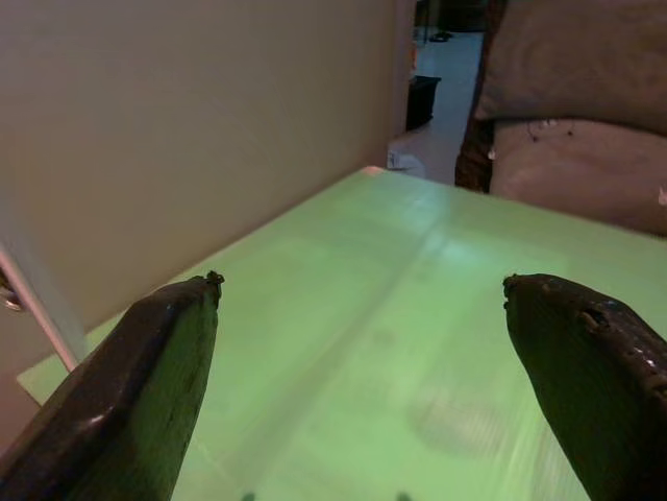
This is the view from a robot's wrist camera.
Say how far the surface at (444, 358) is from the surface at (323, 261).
Roughly 6.2 inches.
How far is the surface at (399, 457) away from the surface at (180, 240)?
Roughly 10.2 inches.
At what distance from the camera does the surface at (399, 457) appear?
Roughly 10.0 inches.
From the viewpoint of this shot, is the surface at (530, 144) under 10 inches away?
No.
